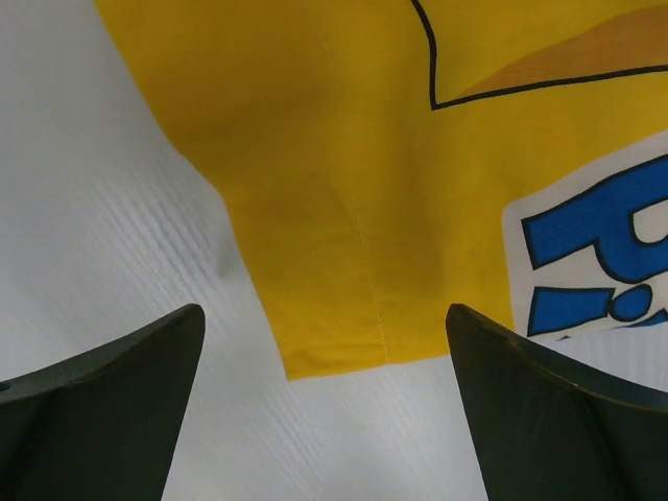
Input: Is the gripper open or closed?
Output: The gripper is open, with a wide gap between its fingers.
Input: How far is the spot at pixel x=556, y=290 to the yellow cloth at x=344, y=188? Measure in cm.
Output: 9.5
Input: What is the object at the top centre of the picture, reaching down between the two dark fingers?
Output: A yellow cloth with a printed design
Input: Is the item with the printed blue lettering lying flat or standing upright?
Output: It is lying flat on the surface.
